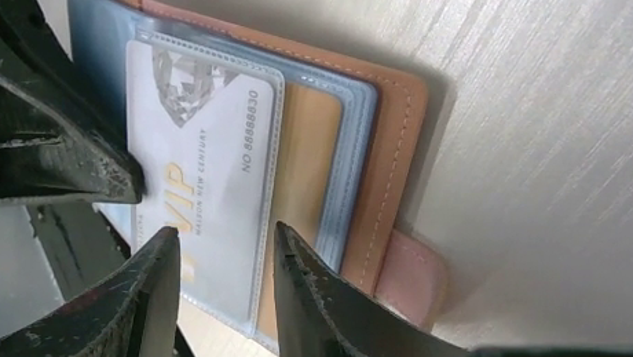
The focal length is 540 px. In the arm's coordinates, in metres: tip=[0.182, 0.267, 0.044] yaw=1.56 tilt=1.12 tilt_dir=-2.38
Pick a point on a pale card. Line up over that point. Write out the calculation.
Pale card: at (200, 174)
Going straight down, the gripper lands at: (317, 218)
Error right in the image ≈ -0.023 m
Error up in the image ≈ 0.014 m
Image right, in the arm's axes = (cos(yaw), sin(yaw)) = (cos(1.56), sin(1.56)) = (0.011, 1.000)
Image up, in the arm's axes = (-sin(yaw), cos(yaw)) = (-1.000, 0.011)
Move = error right × image right + error up × image up = -0.023 × (0.011, 1.000) + 0.014 × (-1.000, 0.011) = (-0.014, -0.023) m
Target = tip + move = (0.182, 0.267) + (-0.014, -0.023) = (0.168, 0.244) m
Length of the move = √((-0.014)² + (-0.023)²) = 0.027 m
Already lined up (within 0.02 m)? 0.027 ≥ 0.02, so no
